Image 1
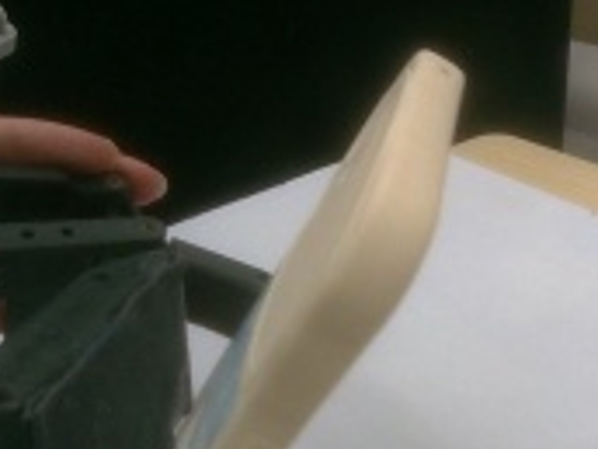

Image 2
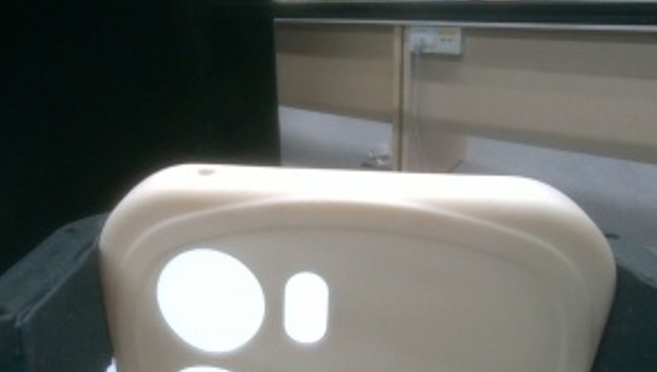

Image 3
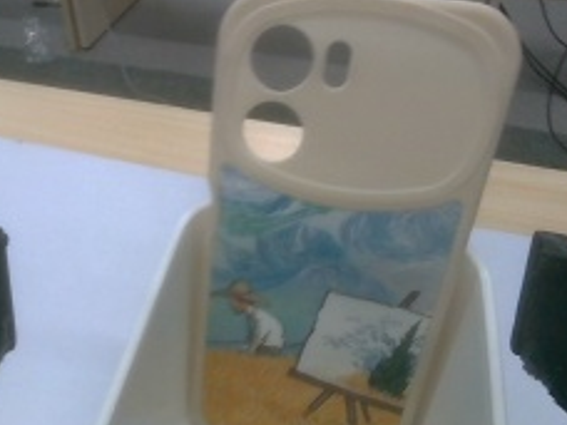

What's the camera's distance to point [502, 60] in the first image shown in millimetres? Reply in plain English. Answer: I'd estimate 1496 millimetres.
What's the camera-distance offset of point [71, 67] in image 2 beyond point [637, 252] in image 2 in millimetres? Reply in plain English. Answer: Roughly 1044 millimetres farther from the camera.
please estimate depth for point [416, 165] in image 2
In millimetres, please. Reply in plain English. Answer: About 1879 millimetres from the camera.
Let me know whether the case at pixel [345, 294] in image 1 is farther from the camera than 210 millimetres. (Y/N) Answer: N.
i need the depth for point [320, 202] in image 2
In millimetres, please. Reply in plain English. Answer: Estimated at 75 millimetres.
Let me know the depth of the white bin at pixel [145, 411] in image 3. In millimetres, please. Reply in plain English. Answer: 164 millimetres.
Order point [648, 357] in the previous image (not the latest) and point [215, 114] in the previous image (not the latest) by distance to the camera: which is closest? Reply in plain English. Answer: Point [648, 357] in the previous image (not the latest), it seems.
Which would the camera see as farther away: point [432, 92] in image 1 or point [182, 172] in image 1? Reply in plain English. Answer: Point [182, 172] in image 1 is the more distant one.
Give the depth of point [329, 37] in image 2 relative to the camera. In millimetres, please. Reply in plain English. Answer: Looks like 1826 millimetres.
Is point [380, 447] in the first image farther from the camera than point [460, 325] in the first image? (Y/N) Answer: N.
